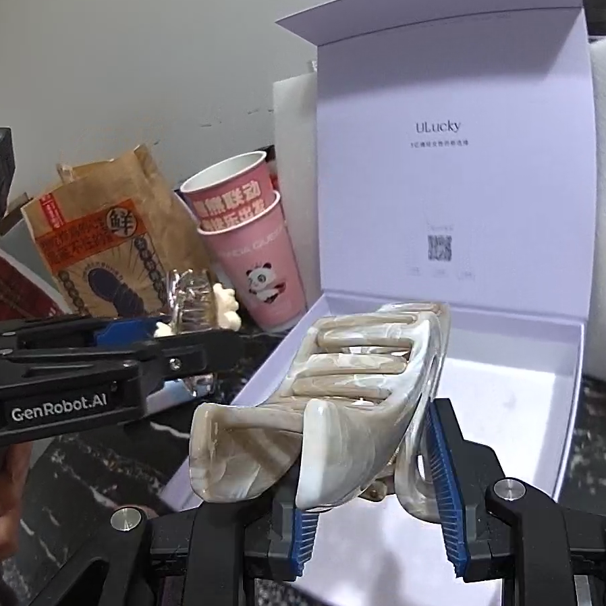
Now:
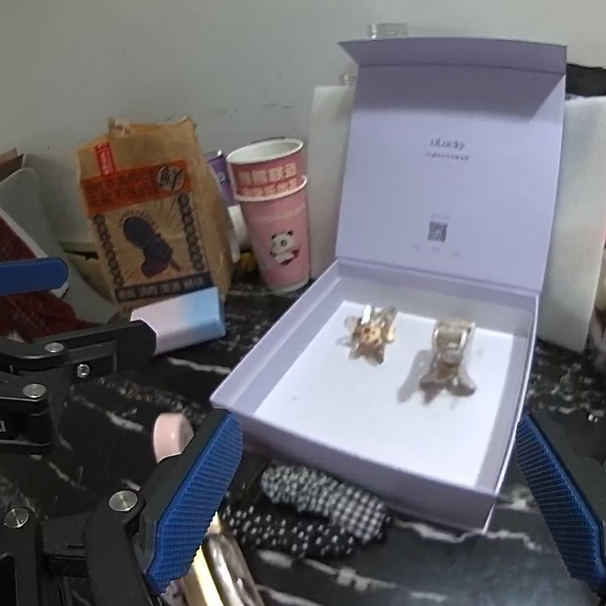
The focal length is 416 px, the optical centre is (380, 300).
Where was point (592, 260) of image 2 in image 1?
out of view
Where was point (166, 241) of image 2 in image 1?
[134, 291]
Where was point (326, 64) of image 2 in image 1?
[304, 54]
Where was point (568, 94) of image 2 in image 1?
[592, 35]
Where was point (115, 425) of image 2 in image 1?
[96, 502]
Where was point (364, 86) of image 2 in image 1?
[326, 69]
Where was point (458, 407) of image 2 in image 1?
hidden
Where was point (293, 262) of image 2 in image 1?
[279, 298]
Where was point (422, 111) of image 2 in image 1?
[399, 88]
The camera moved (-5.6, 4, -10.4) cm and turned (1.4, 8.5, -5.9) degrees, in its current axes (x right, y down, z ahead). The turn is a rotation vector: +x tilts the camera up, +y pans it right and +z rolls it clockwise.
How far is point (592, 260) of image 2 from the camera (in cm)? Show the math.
Same point in image 1: out of view, so can't triangulate
Depth ≈ 34.5 cm
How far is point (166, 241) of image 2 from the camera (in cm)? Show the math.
Same point in image 1: (134, 291)
Lens distortion: too large to triangulate
Depth ≈ 44.2 cm
